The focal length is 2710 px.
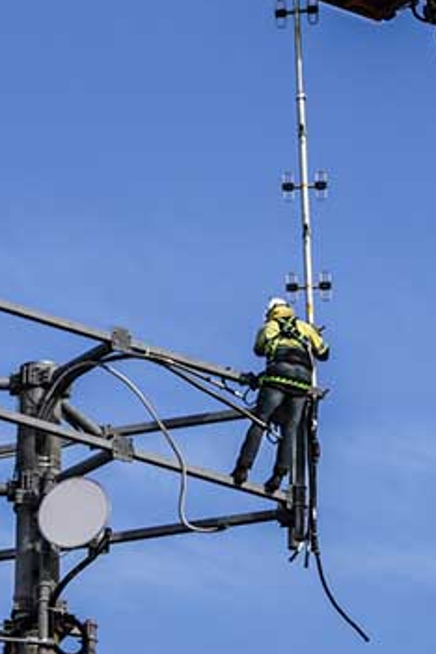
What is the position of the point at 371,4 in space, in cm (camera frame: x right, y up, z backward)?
(191, 401, -3374)

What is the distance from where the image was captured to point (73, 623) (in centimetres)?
2325

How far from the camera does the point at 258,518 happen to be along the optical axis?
80.5ft

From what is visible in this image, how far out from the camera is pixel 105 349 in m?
23.5

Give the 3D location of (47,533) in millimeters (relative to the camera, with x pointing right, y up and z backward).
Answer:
(-1445, -1753, -22954)

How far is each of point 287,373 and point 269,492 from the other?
1.86 meters

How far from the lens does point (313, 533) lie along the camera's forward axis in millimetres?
24522

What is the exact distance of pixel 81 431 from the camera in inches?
941

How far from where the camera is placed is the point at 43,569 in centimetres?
2333

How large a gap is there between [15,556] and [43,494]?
23.7 inches

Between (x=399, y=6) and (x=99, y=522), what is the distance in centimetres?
1270

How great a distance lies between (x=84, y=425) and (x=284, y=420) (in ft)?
8.41

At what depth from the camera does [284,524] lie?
2452cm

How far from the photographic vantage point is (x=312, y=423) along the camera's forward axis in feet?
84.8

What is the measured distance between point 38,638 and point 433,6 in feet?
43.2

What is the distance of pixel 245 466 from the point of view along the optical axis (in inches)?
996

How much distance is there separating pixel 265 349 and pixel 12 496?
13.9 ft

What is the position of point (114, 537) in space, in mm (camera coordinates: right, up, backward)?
(-903, -1838, -23655)
